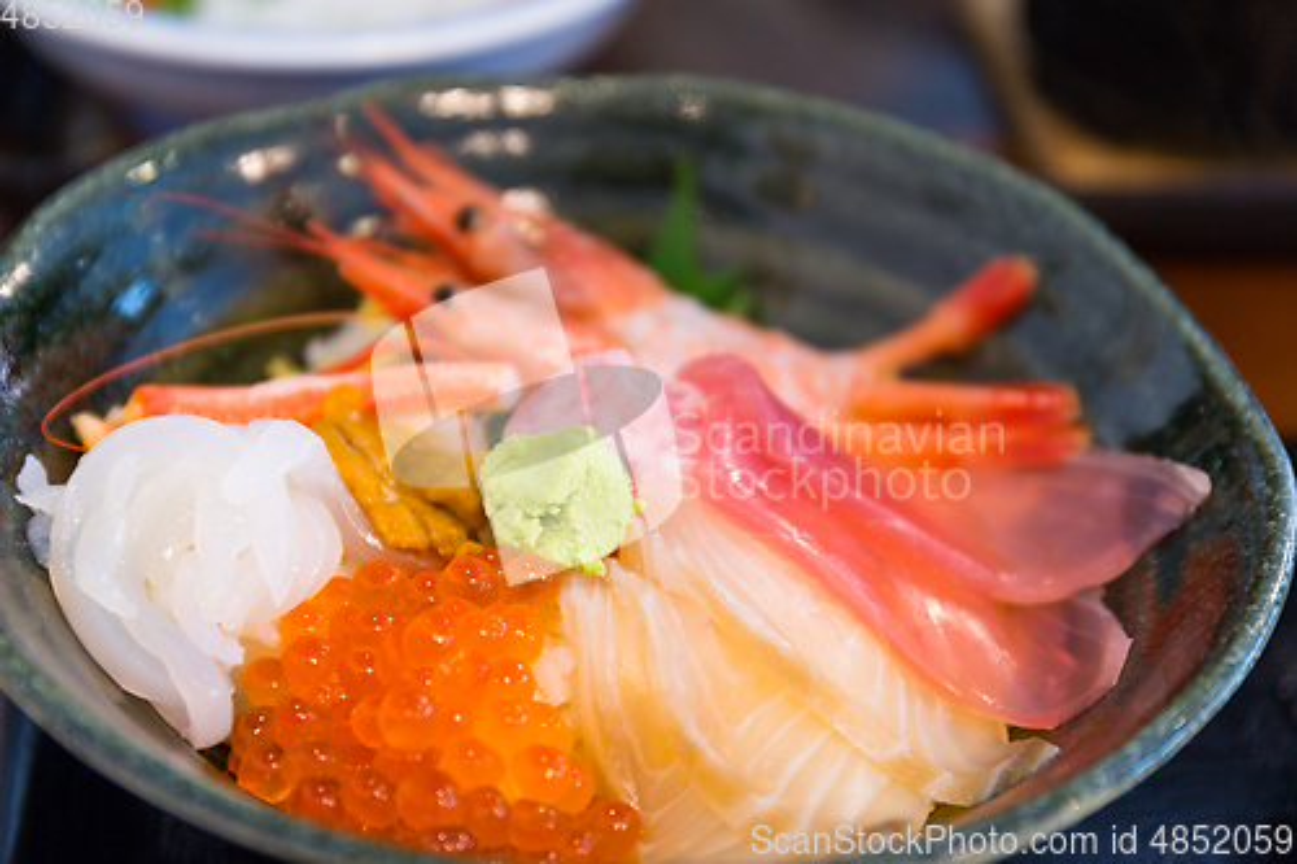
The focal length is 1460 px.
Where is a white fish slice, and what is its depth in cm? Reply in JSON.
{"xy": [709, 730], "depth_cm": 15.5}
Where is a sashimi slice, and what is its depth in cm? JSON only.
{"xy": [891, 559], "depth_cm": 17.2}
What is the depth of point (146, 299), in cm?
19.1
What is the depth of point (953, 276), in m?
0.222
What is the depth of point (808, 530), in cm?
16.7
